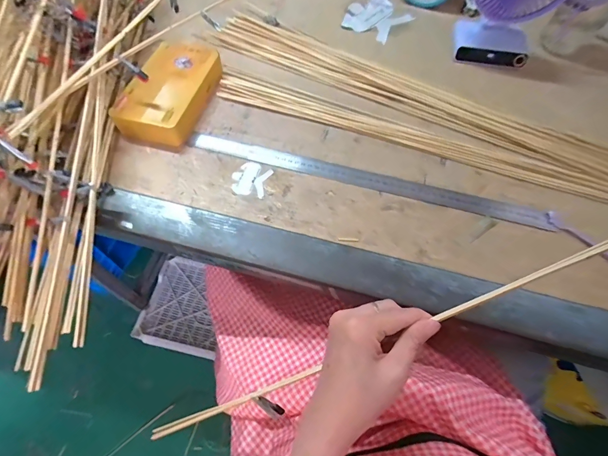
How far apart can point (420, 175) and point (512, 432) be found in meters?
0.341

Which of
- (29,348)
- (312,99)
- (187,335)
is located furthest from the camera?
(187,335)

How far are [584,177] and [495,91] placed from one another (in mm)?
242

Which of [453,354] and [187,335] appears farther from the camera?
[187,335]

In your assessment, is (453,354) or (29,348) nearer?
(29,348)

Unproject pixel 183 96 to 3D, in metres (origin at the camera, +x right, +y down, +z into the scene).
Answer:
(-0.177, -0.193, 0.482)

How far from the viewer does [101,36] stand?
455 mm

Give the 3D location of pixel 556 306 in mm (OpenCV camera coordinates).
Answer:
(289, 90, 388)

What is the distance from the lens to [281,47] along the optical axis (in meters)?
0.599

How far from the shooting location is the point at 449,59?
620mm

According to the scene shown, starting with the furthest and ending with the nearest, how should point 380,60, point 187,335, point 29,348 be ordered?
point 187,335 → point 380,60 → point 29,348

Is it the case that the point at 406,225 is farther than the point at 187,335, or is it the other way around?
the point at 187,335

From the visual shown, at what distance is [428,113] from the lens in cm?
53.4

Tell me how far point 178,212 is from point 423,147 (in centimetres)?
36.6

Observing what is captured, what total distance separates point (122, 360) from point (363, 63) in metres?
0.976

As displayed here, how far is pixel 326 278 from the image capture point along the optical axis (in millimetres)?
395

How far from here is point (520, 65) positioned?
0.599 metres

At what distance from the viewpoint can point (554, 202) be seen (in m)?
0.470

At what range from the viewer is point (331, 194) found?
18.12 inches

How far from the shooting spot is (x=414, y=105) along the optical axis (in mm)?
543

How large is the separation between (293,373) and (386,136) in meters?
0.370

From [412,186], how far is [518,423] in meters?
0.314

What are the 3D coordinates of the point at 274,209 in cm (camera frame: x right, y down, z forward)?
(-4.0, -2.6, 44.7)
